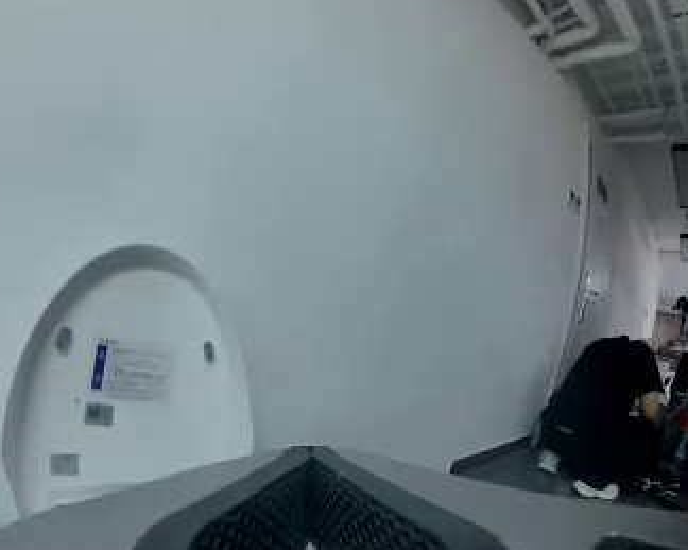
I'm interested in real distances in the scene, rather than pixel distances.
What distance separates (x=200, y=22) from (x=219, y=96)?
0.19 m

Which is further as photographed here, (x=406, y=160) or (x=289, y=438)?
(x=406, y=160)

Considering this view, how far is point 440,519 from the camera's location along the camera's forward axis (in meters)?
0.07

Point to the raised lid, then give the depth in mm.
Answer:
[126,383], 475 mm

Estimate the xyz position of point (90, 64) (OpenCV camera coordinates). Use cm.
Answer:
(-49.4, -43.3, 46.1)

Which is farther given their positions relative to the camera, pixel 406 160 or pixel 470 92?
pixel 470 92

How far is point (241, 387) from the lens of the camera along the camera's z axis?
577mm

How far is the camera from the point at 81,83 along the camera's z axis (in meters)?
0.46

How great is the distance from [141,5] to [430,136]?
0.86 meters

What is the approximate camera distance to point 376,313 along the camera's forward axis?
89.7 cm

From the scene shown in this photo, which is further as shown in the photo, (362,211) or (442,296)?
(442,296)

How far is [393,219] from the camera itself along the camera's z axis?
2.977 ft

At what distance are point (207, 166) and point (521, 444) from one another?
6.564 ft

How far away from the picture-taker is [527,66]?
4.445 ft

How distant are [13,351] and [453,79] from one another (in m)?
1.46

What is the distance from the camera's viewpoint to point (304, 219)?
752 millimetres

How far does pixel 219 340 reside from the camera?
590mm

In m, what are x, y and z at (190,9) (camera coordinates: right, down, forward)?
(-0.328, -0.607, 0.555)
